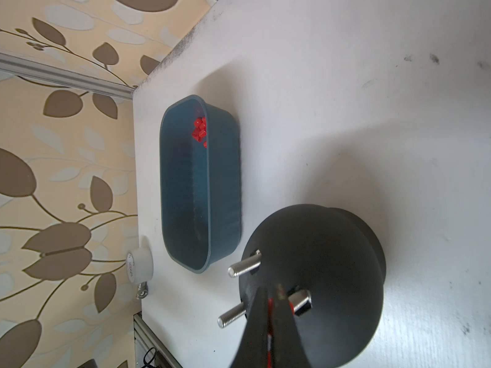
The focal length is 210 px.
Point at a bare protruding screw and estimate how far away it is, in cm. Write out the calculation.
Position in the image: (242, 267)
Endpoints: (229, 275), (261, 256)
Size in the image = √((261 − 229)² + (275 − 256)²) = 37 px
Actual size ≈ 2.6 cm
Distance from the camera = focal length × actual size / size in the image = 210 × 2.6 / 37 = 14.8 cm
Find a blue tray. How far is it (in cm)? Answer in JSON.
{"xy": [201, 185], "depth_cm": 41.7}
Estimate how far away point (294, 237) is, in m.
0.15
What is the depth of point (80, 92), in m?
0.66
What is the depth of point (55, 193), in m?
0.61
